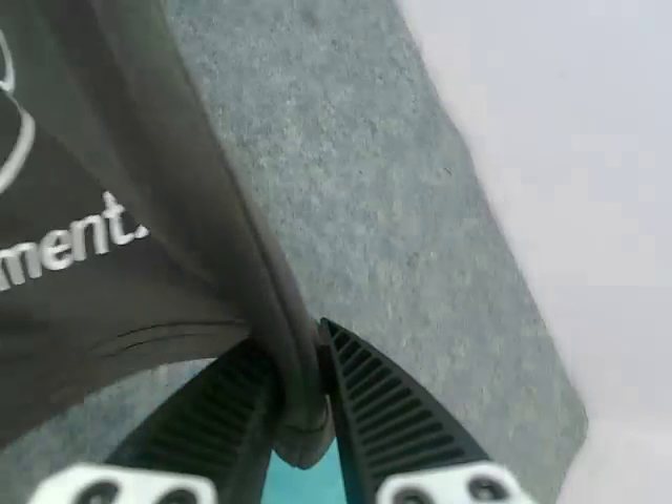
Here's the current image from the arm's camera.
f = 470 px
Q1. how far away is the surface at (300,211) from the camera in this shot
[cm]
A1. 32.8 centimetres

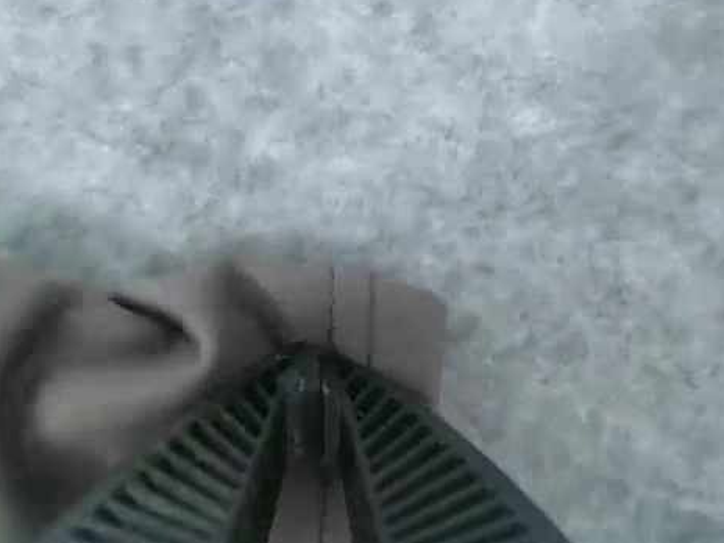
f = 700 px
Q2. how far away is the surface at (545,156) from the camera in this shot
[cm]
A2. 12.4 centimetres

